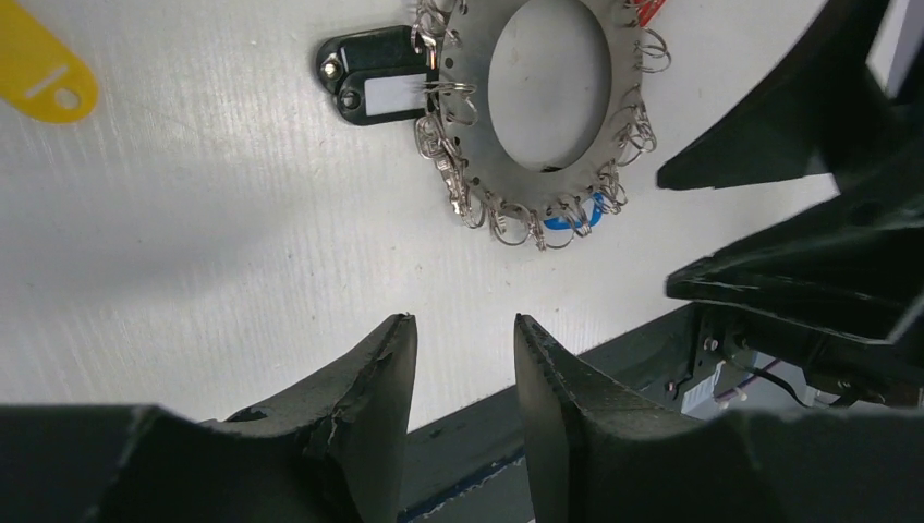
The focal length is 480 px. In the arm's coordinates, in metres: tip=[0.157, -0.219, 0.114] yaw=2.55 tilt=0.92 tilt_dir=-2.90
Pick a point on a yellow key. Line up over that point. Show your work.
Yellow key: at (46, 76)
Going straight down, the gripper lands at: (335, 269)
Offset right in the picture ≈ -0.086 m
Offset up in the picture ≈ 0.075 m
Picture right, in the arm's axes = (cos(yaw), sin(yaw)) = (cos(2.55), sin(2.55)) = (-0.830, 0.558)
Picture up, in the arm's axes = (-sin(yaw), cos(yaw)) = (-0.558, -0.830)
Move = offset right · picture right + offset up · picture up = -0.086 · (-0.830, 0.558) + 0.075 · (-0.558, -0.830) = (0.030, -0.110) m
Target = tip + move = (0.157, -0.219) + (0.030, -0.110) = (0.187, -0.329) m
Distance to move = √(0.030² + (-0.110)²) = 0.114 m
Lined up already (within 0.02 m)? 0.114 ≥ 0.02, so no
